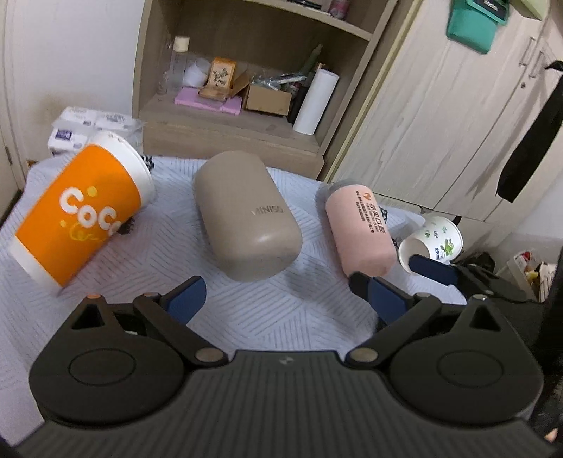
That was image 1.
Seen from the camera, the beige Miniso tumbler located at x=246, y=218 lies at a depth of 19.4 cm.
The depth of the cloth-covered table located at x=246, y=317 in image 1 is 21.0 cm.
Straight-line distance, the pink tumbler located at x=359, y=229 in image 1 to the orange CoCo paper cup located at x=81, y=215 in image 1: 25.2 cm.
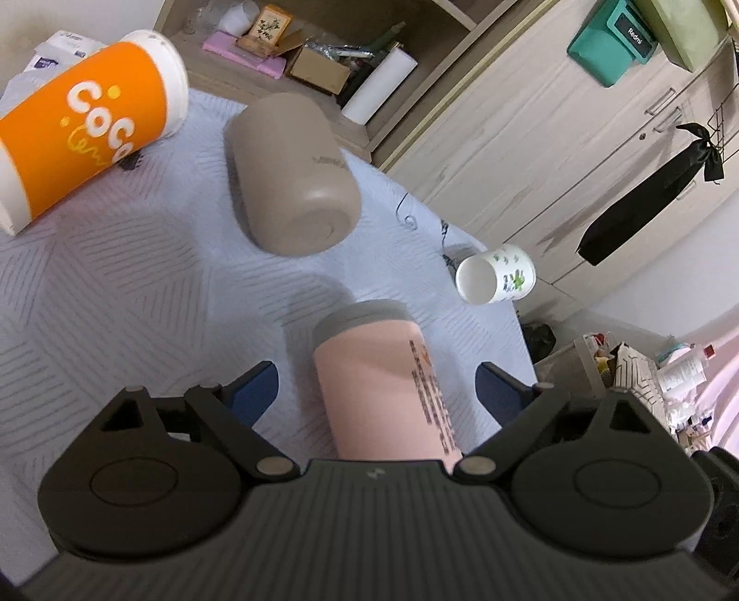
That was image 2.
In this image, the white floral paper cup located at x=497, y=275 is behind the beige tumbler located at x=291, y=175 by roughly 14.9 cm.
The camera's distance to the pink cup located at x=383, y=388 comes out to 15.0 cm.
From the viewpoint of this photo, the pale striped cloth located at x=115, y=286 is 14.5 cm away.
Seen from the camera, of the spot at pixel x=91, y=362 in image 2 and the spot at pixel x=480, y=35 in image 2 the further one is the spot at pixel x=480, y=35 in image 2.
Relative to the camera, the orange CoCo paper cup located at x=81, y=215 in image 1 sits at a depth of 15.3 cm.
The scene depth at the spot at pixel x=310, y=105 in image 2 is 22.4 cm.
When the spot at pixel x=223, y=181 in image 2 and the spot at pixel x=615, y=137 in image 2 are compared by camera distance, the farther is the spot at pixel x=615, y=137 in image 2.
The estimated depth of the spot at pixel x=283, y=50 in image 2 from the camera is 56.4 cm.
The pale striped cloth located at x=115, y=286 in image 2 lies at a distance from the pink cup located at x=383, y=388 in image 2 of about 14.9 cm.
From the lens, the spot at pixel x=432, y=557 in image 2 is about 3.8 cm away.
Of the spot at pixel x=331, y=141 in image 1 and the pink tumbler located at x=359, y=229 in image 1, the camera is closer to the pink tumbler located at x=359, y=229 in image 1.
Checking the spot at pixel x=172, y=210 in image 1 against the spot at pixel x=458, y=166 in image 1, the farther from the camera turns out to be the spot at pixel x=458, y=166 in image 1.
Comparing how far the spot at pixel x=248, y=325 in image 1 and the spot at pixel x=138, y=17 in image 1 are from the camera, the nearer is the spot at pixel x=248, y=325 in image 1.
